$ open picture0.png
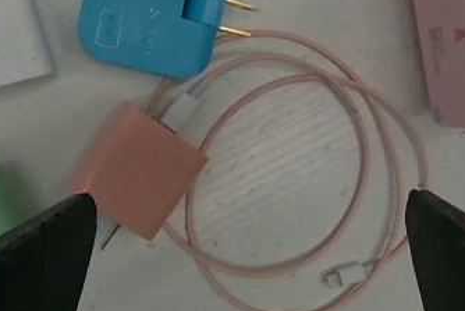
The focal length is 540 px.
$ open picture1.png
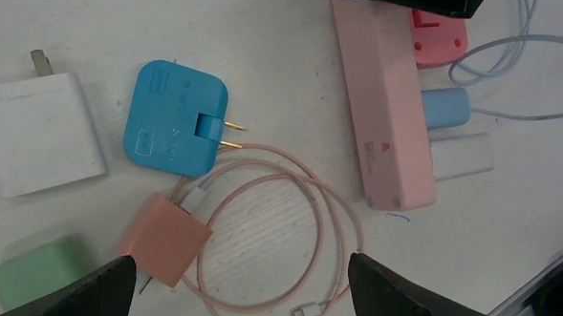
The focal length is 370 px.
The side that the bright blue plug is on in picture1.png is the left.
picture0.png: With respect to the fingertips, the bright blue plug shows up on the left side of the frame.
